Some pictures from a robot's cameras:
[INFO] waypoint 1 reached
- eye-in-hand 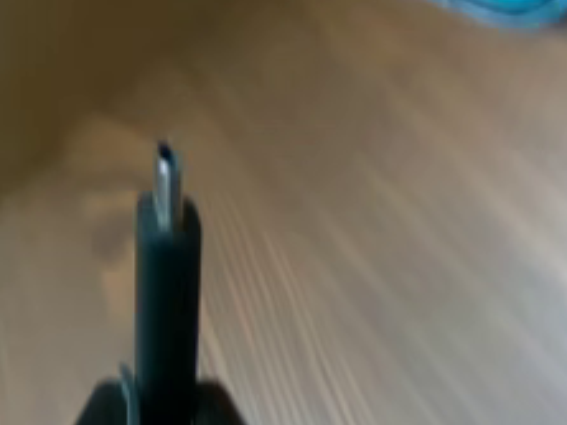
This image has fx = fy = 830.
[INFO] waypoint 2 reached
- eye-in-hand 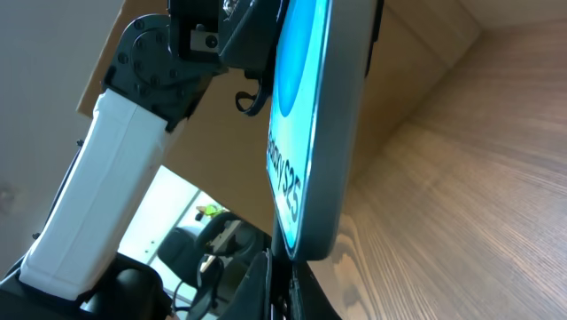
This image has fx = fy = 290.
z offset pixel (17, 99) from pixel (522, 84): 62.4 inches
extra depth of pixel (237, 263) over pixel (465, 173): 82.7 inches
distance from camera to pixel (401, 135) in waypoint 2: 29.2 inches
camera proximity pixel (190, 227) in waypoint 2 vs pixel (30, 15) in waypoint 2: pixel (30, 15) in waypoint 2
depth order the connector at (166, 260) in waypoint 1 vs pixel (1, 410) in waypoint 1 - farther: pixel (1, 410) in waypoint 1
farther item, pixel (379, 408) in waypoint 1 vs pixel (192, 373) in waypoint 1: pixel (379, 408) in waypoint 1
